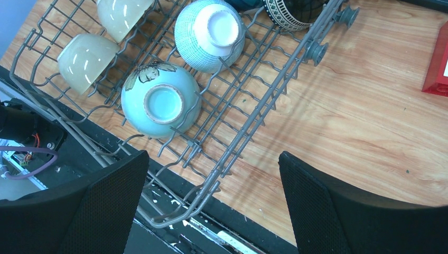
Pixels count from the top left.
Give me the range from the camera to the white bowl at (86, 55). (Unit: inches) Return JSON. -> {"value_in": 14.5}
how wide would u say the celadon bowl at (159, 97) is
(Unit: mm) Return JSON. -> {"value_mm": 112}
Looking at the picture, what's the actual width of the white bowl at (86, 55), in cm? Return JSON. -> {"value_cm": 9.6}
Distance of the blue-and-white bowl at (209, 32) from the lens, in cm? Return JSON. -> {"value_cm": 30.4}
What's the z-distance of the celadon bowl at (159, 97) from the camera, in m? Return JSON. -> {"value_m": 0.298}
